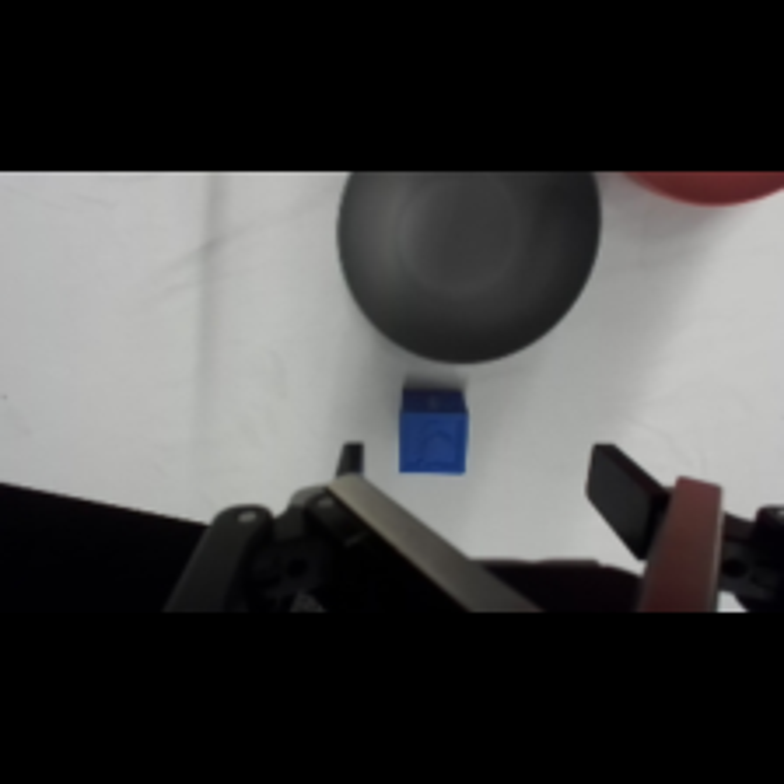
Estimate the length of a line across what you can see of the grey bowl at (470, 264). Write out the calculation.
Physical size ≈ 17.2 cm
Opposite edges: (344, 267), (589, 267)
Size in the image = 589 - 344 = 245 px
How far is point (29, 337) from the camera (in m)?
0.388
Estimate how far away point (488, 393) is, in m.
0.389
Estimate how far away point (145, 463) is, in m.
0.431
